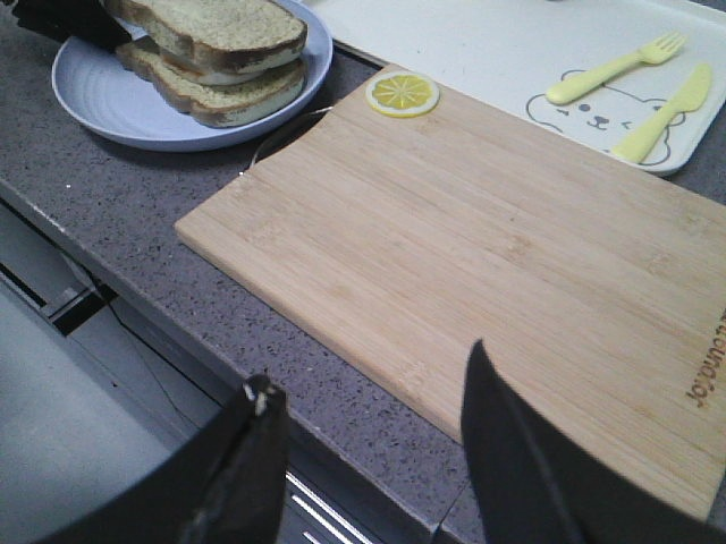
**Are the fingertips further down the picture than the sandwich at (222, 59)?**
yes

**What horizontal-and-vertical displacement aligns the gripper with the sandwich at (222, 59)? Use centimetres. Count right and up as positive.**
(-10.6, +6.3)

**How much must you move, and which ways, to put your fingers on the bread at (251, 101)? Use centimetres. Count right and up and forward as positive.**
(-9.0, +3.3, +35.2)

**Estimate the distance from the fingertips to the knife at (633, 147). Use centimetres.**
38.0

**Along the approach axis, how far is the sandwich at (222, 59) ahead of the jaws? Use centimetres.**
33.9

